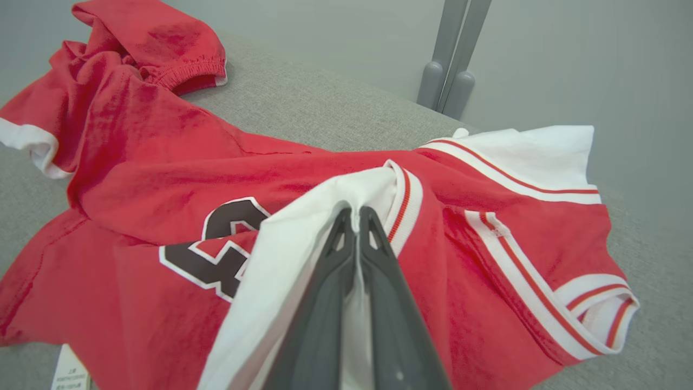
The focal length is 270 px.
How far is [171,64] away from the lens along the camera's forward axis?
0.921 ft

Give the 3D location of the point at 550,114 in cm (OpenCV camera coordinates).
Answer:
(38.0, -14.7, 48.9)

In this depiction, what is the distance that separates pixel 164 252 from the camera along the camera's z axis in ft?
0.502

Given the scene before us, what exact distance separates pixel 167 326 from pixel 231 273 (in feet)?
0.134

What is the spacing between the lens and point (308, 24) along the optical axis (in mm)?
655

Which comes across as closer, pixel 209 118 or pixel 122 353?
pixel 122 353

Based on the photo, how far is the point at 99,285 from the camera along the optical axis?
0.586ft

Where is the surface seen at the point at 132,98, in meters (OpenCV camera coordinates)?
(-0.168, -0.074, 0.204)

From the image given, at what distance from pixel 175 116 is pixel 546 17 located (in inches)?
20.48

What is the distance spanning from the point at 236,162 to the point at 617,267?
27.8cm

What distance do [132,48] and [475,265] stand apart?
1.203ft

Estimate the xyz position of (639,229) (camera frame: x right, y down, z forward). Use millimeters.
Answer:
(242, 30, 210)

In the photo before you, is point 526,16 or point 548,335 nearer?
point 548,335

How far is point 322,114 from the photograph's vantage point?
0.281m

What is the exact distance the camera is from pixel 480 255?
0.599ft

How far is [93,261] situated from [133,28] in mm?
233

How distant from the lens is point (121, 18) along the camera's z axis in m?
0.263

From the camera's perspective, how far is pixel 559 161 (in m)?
0.210

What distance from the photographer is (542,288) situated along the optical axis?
0.543 feet

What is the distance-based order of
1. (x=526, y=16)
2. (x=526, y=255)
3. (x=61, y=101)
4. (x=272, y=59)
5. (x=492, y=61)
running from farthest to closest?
(x=492, y=61)
(x=526, y=16)
(x=272, y=59)
(x=61, y=101)
(x=526, y=255)

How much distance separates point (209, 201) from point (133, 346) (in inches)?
3.74

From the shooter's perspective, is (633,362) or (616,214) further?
(616,214)

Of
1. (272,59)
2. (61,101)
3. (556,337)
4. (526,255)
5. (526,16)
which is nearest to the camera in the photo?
(556,337)
